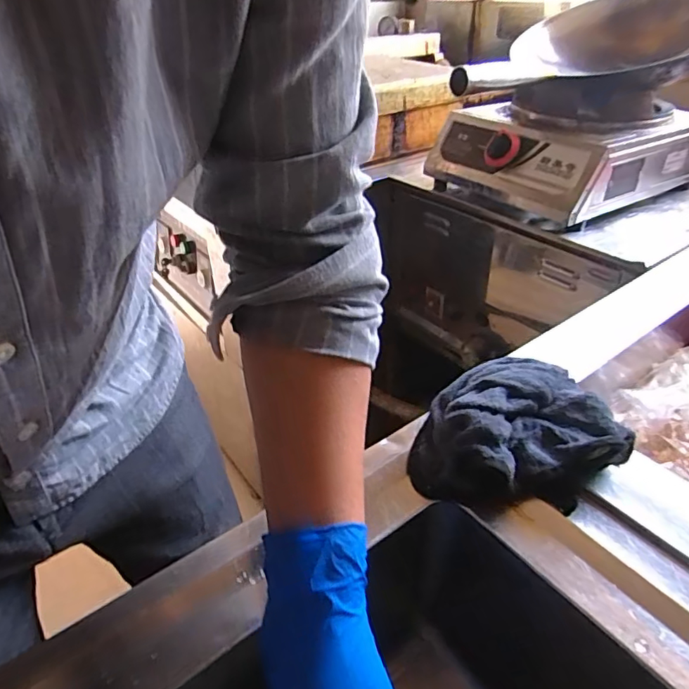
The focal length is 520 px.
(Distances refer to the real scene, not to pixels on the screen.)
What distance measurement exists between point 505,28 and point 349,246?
1.353 metres

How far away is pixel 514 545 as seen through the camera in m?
0.373

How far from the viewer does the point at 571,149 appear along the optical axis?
742 mm

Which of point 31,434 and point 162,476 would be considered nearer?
point 31,434

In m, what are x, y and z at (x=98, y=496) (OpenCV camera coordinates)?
(-0.222, 0.136, 0.471)

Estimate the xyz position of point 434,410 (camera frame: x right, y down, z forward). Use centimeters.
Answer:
(7.7, 5.5, 45.0)

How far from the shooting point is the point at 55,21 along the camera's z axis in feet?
0.491

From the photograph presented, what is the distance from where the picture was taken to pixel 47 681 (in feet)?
0.999

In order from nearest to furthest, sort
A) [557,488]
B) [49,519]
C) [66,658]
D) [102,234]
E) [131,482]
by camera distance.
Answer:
1. [102,234]
2. [66,658]
3. [557,488]
4. [49,519]
5. [131,482]

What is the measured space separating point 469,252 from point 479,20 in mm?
817

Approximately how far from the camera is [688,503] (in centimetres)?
40.8

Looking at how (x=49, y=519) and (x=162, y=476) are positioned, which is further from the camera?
(x=162, y=476)

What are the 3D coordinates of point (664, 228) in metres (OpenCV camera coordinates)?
(0.513, -0.188, 0.834)

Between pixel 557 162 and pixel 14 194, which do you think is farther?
pixel 557 162

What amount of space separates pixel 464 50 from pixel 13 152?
5.090ft

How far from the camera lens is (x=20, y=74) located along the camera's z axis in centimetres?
14.9

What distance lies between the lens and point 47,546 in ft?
1.459

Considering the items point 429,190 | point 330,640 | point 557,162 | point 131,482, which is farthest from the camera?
point 429,190

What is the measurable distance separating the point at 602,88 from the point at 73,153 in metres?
0.954

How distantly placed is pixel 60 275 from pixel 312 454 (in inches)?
6.47

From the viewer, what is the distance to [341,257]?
0.300 m

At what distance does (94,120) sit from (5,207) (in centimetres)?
4.1

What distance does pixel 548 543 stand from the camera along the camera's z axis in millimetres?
375
